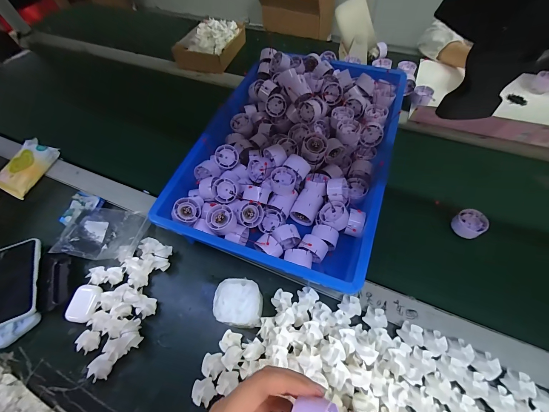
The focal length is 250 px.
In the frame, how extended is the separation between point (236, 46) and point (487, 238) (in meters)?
0.932

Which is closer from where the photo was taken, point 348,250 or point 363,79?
point 348,250

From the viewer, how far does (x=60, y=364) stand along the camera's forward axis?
0.398 m

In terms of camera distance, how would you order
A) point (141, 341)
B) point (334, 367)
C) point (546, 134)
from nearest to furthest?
point (334, 367) < point (141, 341) < point (546, 134)

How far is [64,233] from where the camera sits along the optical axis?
18.65 inches

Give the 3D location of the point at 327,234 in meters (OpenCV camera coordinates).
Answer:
(0.088, 0.048, 0.424)

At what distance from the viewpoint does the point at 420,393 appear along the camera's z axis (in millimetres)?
333

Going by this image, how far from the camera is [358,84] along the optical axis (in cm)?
55.9

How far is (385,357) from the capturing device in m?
0.349

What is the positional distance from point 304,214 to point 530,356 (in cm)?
38.1

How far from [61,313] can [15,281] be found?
106 mm

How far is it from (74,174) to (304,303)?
609 millimetres

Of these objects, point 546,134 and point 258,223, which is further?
point 546,134

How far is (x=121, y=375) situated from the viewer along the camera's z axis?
15.08 inches

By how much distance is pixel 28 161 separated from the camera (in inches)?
23.99

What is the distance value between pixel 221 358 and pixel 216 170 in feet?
1.072

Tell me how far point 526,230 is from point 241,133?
72.3cm

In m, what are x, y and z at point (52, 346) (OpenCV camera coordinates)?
(-0.359, 0.227, 0.410)

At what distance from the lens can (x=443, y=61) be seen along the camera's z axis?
74.2cm

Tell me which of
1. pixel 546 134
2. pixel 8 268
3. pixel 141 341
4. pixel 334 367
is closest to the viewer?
pixel 334 367

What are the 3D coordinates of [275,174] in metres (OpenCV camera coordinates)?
(0.002, -0.059, 0.469)

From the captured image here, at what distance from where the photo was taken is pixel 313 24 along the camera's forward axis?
2.061 metres
